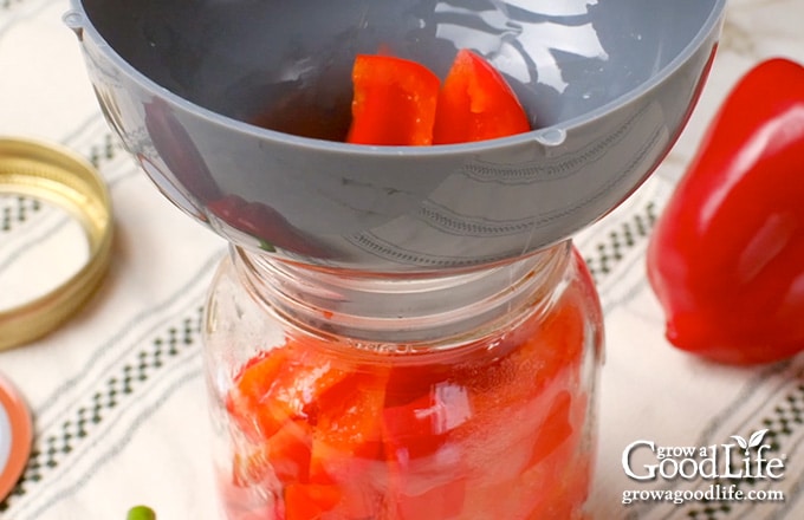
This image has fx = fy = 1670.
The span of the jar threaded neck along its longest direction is 6.4 centimetres.
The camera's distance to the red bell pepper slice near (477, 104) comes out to 35.2 centimetres.
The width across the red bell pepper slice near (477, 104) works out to 2.0 centimetres.
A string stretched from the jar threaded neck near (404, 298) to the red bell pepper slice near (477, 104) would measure 4.4 centimetres.
